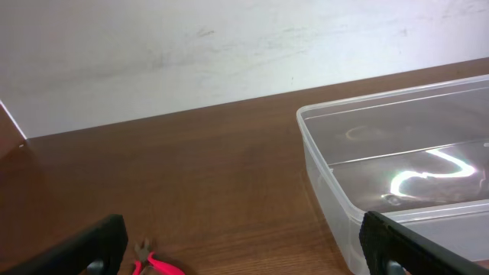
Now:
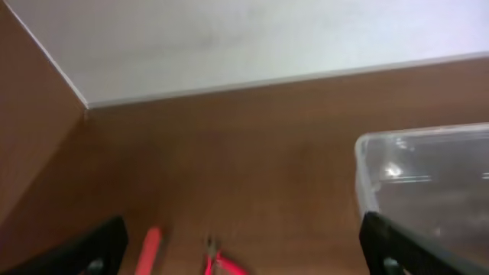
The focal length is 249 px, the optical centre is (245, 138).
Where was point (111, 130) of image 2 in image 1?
[49, 154]
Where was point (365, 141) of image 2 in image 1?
[306, 111]
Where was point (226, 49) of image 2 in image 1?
[179, 70]
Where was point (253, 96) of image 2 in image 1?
[206, 114]
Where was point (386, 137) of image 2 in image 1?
[327, 107]
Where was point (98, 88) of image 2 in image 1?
[42, 115]
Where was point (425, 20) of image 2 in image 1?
[353, 42]
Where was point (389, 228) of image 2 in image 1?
on the gripper
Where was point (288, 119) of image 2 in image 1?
[240, 128]
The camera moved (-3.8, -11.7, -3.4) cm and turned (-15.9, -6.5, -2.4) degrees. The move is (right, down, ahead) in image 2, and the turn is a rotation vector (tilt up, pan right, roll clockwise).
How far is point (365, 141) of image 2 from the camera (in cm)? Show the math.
In image 1: (306, 111)
Lens distortion: small
Without the rotation = (306, 111) rotated by (15.9, 6.5, 2.4) degrees = (346, 38)
Disparity in y = 38 - 141 = -103 px
Pixels from centre = 38 - 138 = -100 px
Depth = (focal length * move down - pixels from centre * move ahead) / disparity = (249 * (-11.7) - (-100) * (-3.4)) / (-103) = (-2913.3 - 340) / (-103) = -3253.3 / (-103) = 31.6 cm
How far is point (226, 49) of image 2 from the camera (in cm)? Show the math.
In image 1: (179, 70)
Lens distortion: small
Without the rotation = (179, 70) rotated by (15.9, 6.5, 2.4) degrees = (207, -12)
Disparity in y = -12 - 49 = -61 px
Pixels from centre = -12 - 138 = -150 px
Depth = (focal length * move down - pixels from centre * move ahead) / disparity = (249 * (-11.7) - (-150) * (-3.4)) / (-61) = (-2913.3 - 510) / (-61) = -3423.3 / (-61) = 56.1 cm
